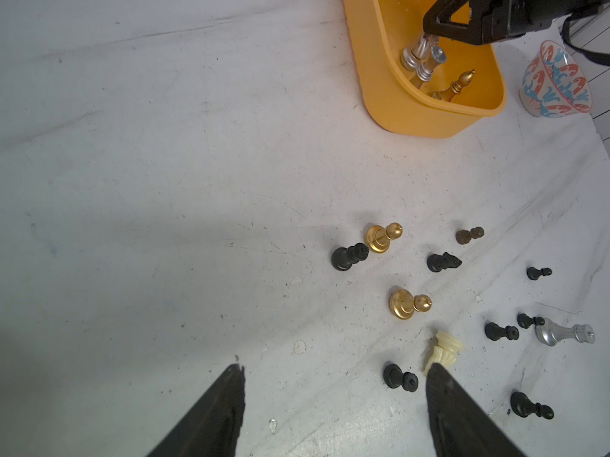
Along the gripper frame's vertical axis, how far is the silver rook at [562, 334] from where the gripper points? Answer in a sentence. The up/down offset of the silver rook at [562, 334] from the tool axis, in the end effector's frame, is 14.0 cm down.
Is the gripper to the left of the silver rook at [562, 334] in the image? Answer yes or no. Yes
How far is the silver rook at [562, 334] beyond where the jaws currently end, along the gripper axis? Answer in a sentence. To be level with the silver rook at [562, 334], the gripper must still advance 14.5 cm.
